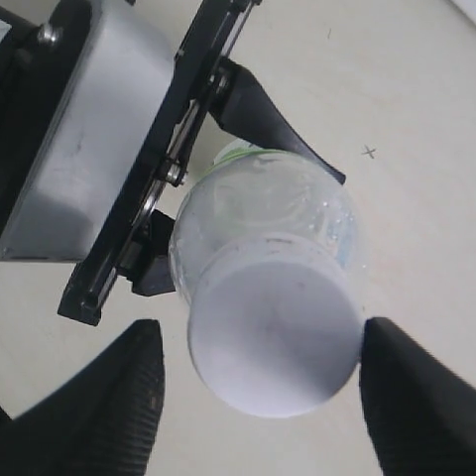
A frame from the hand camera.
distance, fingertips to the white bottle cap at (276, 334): 1.5 cm
